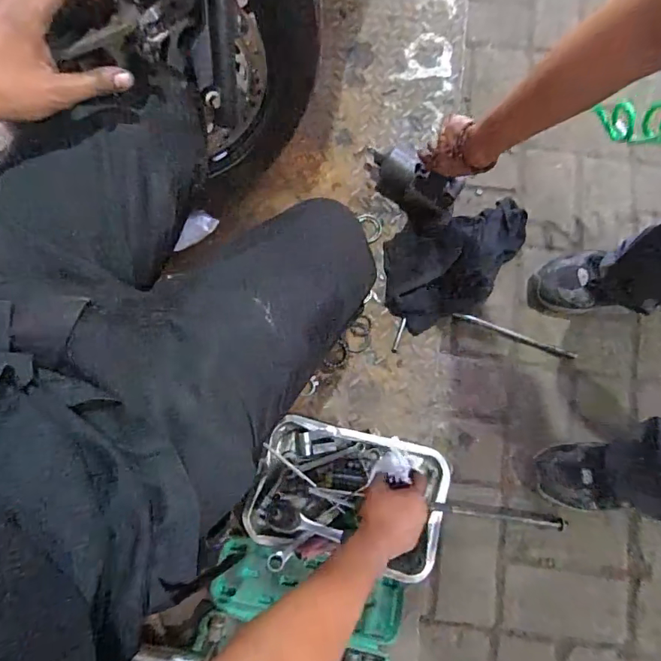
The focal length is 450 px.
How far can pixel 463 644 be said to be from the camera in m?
0.70

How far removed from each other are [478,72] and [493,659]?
1.05 m

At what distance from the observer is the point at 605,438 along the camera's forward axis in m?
0.75

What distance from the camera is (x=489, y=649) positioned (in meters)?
0.69

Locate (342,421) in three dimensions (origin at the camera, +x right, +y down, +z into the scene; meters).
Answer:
(0.021, 0.155, 0.772)

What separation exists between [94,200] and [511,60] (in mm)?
854

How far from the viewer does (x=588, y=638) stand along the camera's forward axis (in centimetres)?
70.2

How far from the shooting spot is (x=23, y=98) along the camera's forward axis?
1.283ft

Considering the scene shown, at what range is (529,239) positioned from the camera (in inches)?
33.60

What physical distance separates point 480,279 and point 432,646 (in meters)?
0.60

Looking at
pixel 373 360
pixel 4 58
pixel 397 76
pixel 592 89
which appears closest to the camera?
pixel 4 58

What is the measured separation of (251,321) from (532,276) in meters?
0.56

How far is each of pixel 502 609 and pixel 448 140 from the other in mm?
733

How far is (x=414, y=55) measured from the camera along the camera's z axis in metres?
0.92

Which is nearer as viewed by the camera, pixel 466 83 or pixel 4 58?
pixel 4 58

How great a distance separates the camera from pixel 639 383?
781 millimetres

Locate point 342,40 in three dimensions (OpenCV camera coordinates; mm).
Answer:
(25, -588, 915)

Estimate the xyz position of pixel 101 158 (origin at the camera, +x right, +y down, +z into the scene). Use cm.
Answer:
(-23.3, -17.4, 45.8)

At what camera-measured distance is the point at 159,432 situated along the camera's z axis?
1.343ft

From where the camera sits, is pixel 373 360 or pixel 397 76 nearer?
pixel 373 360

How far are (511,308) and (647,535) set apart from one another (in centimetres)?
42.3

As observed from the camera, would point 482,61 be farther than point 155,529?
Yes

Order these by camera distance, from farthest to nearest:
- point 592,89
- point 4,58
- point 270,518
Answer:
1. point 270,518
2. point 592,89
3. point 4,58
